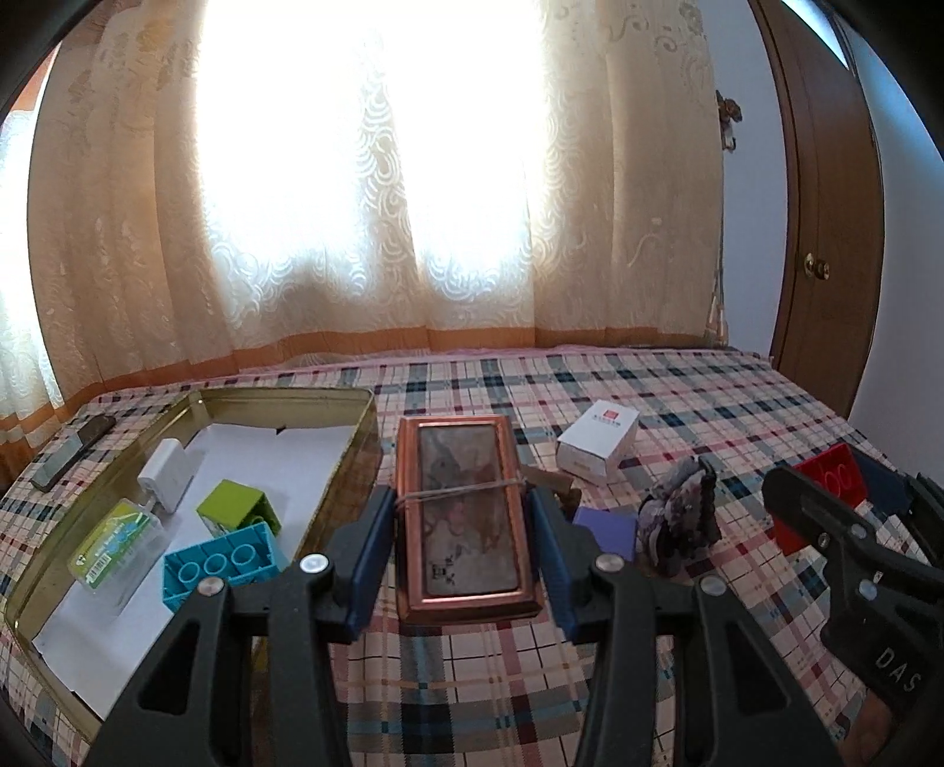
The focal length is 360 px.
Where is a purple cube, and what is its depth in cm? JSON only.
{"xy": [614, 528], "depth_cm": 18.0}
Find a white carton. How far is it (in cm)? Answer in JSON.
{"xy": [591, 448], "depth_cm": 24.0}
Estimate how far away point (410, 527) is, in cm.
10.4
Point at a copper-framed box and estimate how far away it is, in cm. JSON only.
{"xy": [464, 557], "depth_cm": 9.9}
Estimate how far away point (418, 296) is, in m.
0.432
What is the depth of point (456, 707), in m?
0.115
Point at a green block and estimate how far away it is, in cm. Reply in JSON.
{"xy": [234, 507], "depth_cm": 17.2}
